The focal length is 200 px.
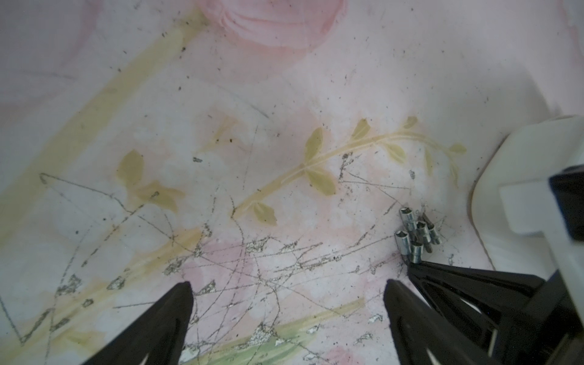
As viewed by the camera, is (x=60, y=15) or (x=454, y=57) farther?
(x=454, y=57)

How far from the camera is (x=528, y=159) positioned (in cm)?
19.8

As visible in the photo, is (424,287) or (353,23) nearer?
(353,23)

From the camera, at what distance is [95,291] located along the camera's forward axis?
0.110 m

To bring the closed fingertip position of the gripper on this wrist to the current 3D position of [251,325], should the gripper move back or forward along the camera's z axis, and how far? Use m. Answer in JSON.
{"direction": "forward", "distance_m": 0.049}

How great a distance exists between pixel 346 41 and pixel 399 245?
0.552 feet

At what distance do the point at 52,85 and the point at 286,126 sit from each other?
0.397 ft

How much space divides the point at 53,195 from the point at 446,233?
0.311 meters

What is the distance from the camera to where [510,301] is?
12.5cm

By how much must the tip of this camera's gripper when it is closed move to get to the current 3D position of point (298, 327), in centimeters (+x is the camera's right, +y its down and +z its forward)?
(0.8, 5.7, 6.3)

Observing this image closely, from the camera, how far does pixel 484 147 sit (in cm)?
23.2

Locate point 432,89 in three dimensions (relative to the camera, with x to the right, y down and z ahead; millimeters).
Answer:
(138, -79, 195)

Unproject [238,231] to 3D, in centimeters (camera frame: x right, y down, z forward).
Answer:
(-3.3, 3.3, 13.6)

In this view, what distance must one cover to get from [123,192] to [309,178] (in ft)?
0.372

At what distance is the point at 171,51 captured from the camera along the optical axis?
0.115 metres

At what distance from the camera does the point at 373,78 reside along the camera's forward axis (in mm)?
169

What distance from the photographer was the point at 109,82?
0.348 ft

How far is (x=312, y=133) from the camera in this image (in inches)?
5.96

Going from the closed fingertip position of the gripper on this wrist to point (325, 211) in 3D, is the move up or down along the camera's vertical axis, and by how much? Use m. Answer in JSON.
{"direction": "up", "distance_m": 0.026}

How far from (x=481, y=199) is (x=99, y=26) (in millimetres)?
331

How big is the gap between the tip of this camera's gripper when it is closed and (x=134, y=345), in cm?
5.7

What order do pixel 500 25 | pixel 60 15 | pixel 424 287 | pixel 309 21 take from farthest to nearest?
pixel 500 25 → pixel 424 287 → pixel 309 21 → pixel 60 15

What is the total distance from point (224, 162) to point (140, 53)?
69 millimetres

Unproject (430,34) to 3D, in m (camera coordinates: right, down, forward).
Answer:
(0.132, -0.124, 0.189)

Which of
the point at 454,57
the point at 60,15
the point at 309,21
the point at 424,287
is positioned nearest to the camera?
the point at 60,15

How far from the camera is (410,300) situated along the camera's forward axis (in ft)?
0.261
